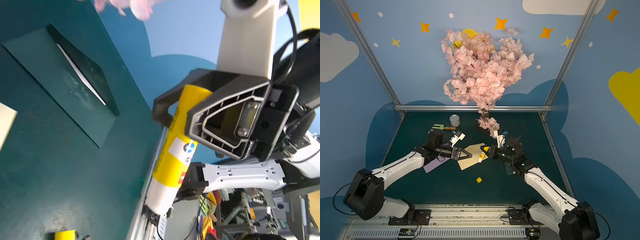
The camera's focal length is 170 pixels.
Q1. distance left right from fingers to the glue stick at pixel (x=173, y=158) in centimetres?
A1. Right 1.8 centimetres.

Q2. Quick check: fingertips to the glue stick at pixel (x=173, y=158), along the approach axis, how far in centimetres?
A2. ~4.6 centimetres.

Q3. Up or down from the gripper's aim in the wrist cam: how far to the glue stick at pixel (x=173, y=158) in centimetres?
A3. Up 1.9 centimetres.

